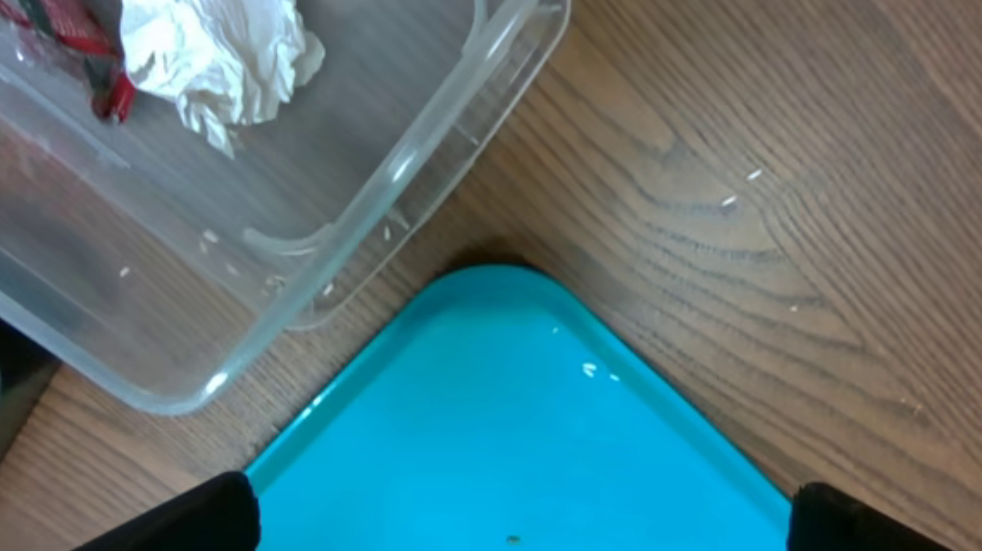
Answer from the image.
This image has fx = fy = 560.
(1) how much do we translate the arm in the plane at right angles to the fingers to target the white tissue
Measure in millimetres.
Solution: left 103 mm, up 67 mm
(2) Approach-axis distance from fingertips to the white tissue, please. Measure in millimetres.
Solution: 135 mm
